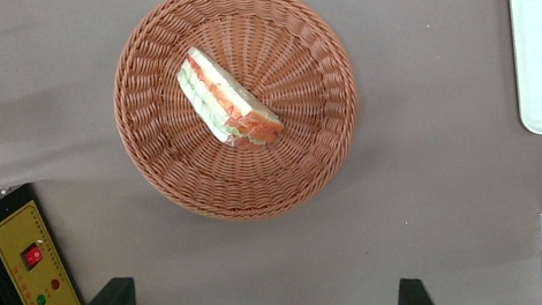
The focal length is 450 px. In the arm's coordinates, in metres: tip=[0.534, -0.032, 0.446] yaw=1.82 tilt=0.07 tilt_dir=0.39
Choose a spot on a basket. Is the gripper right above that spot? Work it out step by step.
Basket: pixel (313, 147)
Spot straight below the gripper: (289, 103)
Gap right in the picture ≈ 0.030 m
Gap up in the picture ≈ -0.057 m
Picture right, in the arm's axes = (cos(yaw), sin(yaw)) = (cos(1.82), sin(1.82)) = (-0.247, 0.969)
Picture up, in the arm's axes = (-sin(yaw), cos(yaw)) = (-0.969, -0.247)
Move = gap right × picture right + gap up × picture up = 0.030 × (-0.247, 0.969) + (-0.057) × (-0.969, -0.247) = (0.048, 0.043) m
Goal = tip + move = (0.534, -0.032) + (0.048, 0.043) = (0.582, 0.011) m
Length of the move = √(0.048² + 0.043²) = 0.064 m
Lined up (within 0.02 m)? 0.064 ≥ 0.02, so no
